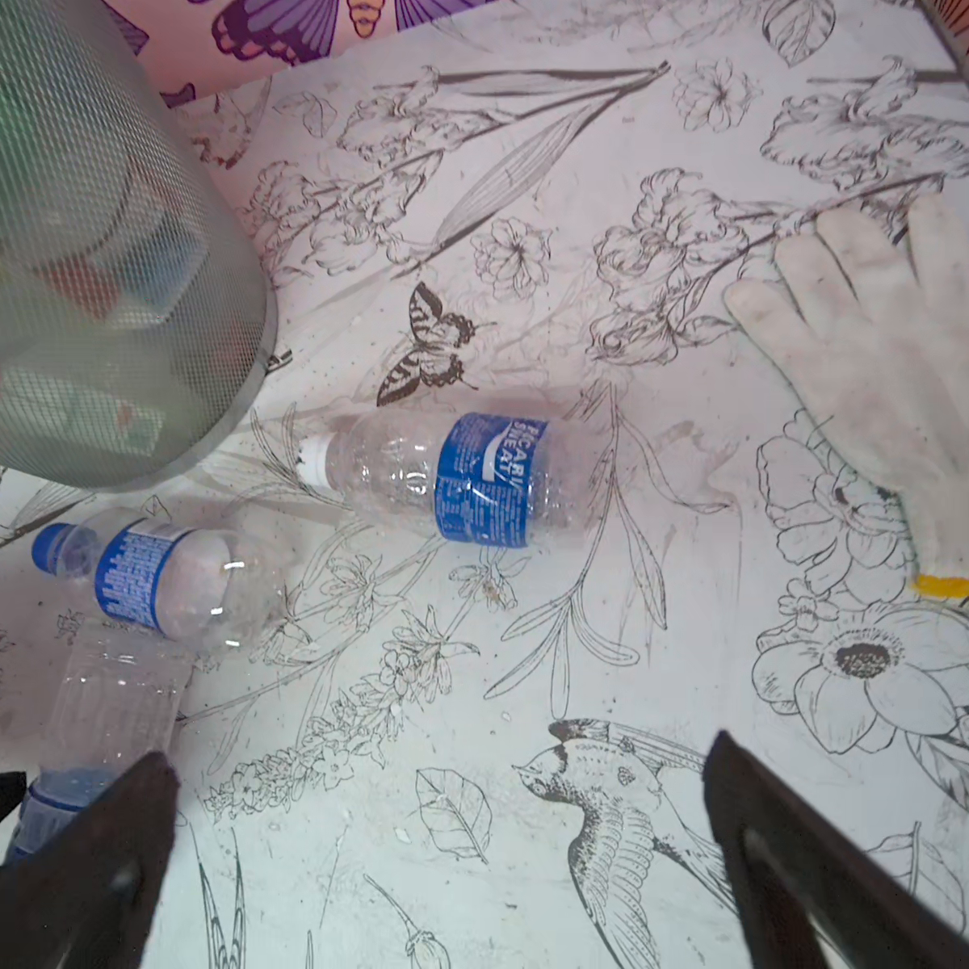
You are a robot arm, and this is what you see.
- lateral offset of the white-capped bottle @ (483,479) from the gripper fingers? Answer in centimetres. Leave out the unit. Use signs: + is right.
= 1.9
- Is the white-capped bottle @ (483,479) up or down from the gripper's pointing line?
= down
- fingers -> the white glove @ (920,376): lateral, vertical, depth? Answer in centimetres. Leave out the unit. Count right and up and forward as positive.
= (25.4, 0.2, 22.1)
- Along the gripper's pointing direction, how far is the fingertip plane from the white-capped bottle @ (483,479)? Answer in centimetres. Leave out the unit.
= 17.2
